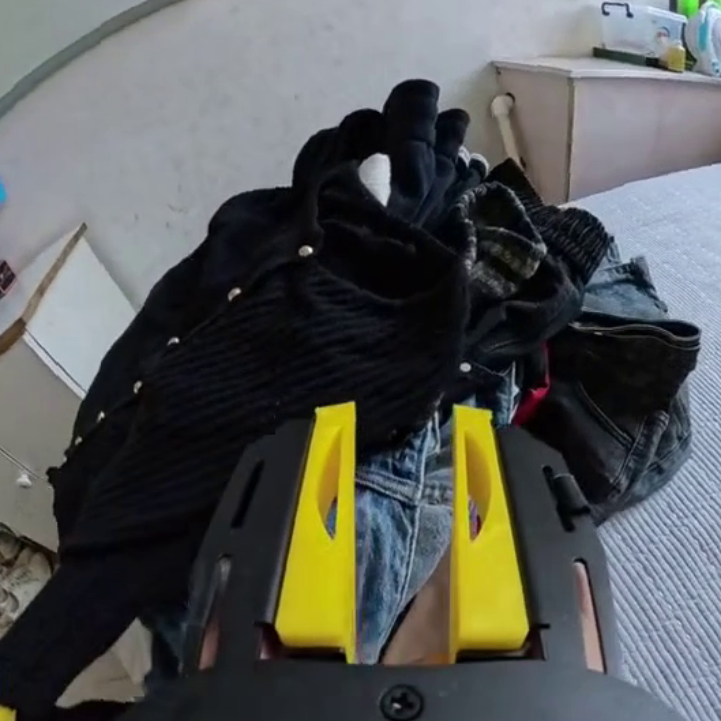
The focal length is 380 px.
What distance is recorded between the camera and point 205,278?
0.36 meters

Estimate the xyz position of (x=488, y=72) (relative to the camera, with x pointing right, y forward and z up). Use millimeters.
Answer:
(455, 1195, 1138)

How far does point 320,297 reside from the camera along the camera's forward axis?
279 millimetres

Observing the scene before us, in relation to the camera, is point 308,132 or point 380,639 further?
point 308,132

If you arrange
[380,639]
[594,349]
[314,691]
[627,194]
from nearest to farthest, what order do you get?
[314,691] → [380,639] → [594,349] → [627,194]

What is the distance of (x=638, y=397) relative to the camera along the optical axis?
1.273 ft

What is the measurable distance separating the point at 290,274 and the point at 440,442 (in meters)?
0.18

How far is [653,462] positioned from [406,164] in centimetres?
46.0

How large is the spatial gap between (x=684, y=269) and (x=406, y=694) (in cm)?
97.9

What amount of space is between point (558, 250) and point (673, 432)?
29.6 cm

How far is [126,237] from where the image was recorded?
46.82 inches

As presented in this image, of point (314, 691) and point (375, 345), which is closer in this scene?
point (314, 691)

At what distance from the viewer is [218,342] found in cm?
28.9

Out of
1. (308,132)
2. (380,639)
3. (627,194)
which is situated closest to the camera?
(380,639)

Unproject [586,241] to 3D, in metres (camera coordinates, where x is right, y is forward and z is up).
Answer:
(0.260, 0.385, 0.146)

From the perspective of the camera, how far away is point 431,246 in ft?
0.94

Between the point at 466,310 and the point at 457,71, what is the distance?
141.9 centimetres

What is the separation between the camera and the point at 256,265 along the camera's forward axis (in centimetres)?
31.8

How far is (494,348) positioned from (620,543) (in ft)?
1.01

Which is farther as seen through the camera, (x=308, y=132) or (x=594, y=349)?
(x=308, y=132)

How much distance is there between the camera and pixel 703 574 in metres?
0.29

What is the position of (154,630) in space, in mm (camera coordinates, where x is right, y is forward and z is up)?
(-178, 239, -213)

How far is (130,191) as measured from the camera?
1108mm
